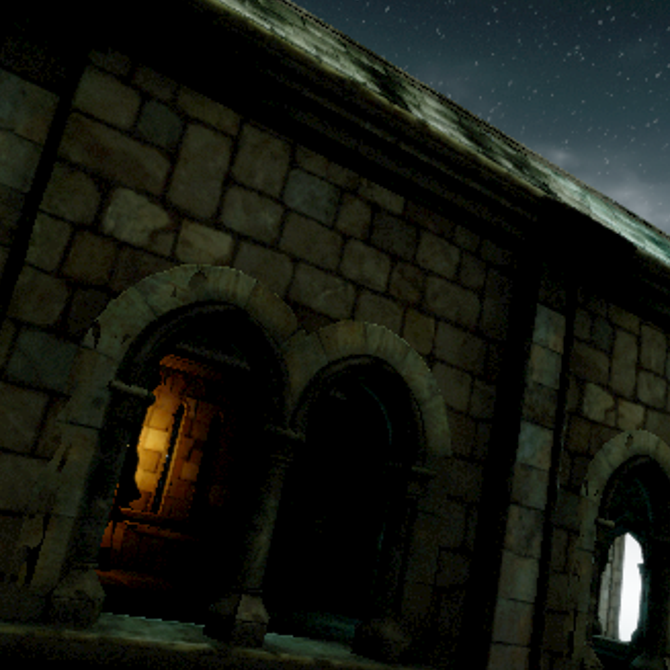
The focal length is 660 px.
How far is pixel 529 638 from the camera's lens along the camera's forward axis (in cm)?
433

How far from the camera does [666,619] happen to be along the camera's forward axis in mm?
5361

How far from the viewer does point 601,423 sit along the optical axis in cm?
524

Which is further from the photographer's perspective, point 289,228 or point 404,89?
point 404,89

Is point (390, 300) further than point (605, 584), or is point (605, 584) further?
point (605, 584)

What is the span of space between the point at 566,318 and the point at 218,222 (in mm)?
2746

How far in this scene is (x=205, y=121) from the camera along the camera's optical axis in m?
3.90

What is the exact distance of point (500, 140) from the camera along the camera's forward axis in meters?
6.85

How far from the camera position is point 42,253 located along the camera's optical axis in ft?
10.9

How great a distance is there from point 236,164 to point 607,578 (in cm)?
2074

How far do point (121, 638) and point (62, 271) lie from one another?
184 centimetres

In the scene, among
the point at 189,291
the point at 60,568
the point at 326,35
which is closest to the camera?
the point at 60,568

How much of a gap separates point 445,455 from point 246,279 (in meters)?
1.78

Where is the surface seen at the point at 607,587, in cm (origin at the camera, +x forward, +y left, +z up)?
(2034, -858, -797)

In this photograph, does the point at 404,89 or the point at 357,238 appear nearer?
the point at 357,238

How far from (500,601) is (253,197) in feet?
9.99

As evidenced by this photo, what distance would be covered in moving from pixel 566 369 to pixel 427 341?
46.3 inches

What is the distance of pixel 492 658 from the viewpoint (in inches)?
163

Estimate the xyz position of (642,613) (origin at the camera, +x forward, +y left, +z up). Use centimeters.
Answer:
(975, -465, -423)

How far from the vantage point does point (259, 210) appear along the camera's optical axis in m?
3.99

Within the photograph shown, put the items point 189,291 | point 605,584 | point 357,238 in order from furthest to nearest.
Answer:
point 605,584, point 357,238, point 189,291

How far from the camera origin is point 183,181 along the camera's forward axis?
3.77 metres

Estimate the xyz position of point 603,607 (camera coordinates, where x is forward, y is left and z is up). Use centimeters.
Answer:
(2010, -837, -853)
